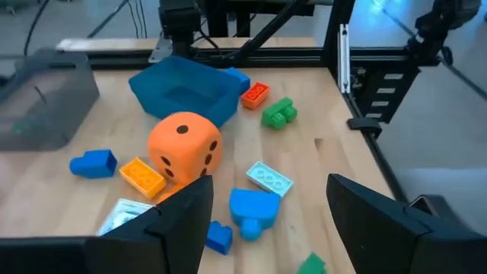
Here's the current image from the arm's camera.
Moving the blue block at (x=254, y=205) toward the orange block at (x=142, y=177): is that a move to the left or to the right in this view? -> Left
Does the width of the blue block at (x=254, y=205) exceed 3 cm? Answer yes or no. -> Yes
As seen in the frame, should the orange die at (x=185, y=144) be carried up or down to reach the blue block at (x=254, y=205)? -> Down
In camera terms, the target is the orange block at (x=142, y=177): what left/right, up/down and forward/back move should the orange die at (x=185, y=144) make to get there? -> Left 7.1 cm, down 4.8 cm and forward 3.6 cm
